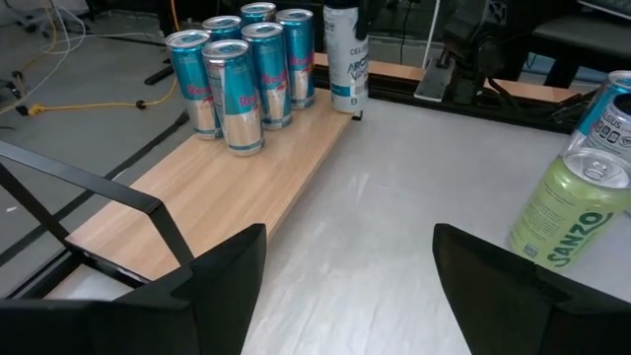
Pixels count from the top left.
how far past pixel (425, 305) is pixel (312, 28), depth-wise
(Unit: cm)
About 12.6 centimetres.
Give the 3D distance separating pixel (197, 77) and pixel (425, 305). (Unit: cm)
About 35.4 centimetres.
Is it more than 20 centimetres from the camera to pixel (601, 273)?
Yes.
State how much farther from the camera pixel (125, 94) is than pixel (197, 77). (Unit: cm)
About 213.5 centimetres.
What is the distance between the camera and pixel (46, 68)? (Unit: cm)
About 290.9 centimetres.
